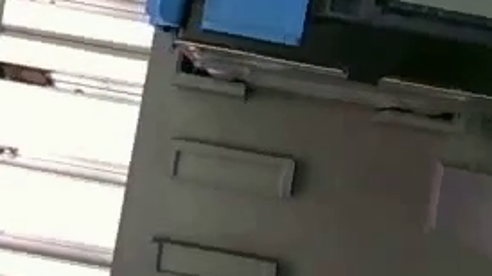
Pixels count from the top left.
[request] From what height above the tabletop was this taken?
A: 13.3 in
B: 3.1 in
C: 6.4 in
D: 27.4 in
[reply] A
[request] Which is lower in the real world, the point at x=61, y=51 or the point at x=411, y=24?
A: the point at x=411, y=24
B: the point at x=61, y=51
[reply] B
